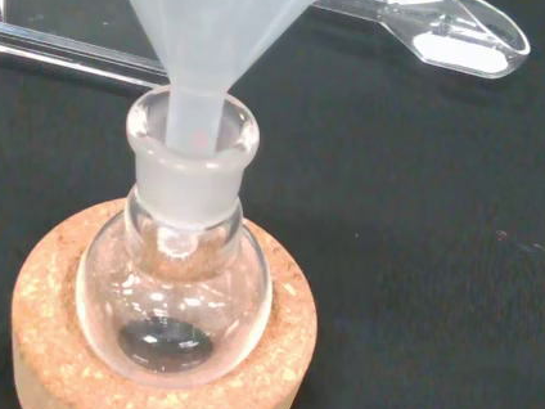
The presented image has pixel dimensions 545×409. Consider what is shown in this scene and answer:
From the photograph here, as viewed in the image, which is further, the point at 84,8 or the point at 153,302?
the point at 84,8

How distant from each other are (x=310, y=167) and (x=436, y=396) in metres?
0.10

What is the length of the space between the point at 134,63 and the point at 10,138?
62mm

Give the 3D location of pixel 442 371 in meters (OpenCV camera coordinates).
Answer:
(0.054, 0.053, 0.246)

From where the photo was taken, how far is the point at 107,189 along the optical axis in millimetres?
269

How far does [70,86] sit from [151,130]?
0.15 metres

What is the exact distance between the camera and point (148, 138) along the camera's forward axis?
0.16m

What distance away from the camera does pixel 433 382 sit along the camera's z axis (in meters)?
0.24

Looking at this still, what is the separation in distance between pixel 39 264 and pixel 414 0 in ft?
0.76

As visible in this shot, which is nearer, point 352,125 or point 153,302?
point 153,302

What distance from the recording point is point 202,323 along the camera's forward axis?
187 millimetres

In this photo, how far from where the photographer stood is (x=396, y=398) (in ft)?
0.77

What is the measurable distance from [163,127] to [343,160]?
0.16 m

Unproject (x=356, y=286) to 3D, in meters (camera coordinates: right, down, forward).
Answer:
(0.028, 0.028, 0.263)

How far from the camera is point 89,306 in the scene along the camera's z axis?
191 millimetres

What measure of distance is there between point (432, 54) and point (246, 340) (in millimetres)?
218

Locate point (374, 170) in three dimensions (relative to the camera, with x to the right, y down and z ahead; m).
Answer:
(0.040, -0.013, 0.308)

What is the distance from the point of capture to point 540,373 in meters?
0.25

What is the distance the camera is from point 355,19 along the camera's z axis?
37.5 centimetres

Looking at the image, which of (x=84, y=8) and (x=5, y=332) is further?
(x=84, y=8)

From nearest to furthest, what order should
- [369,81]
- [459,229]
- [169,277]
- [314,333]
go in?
[169,277]
[314,333]
[459,229]
[369,81]

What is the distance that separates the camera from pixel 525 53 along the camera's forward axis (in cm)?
36.6

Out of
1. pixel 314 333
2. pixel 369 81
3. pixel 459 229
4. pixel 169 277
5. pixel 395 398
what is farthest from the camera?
pixel 369 81
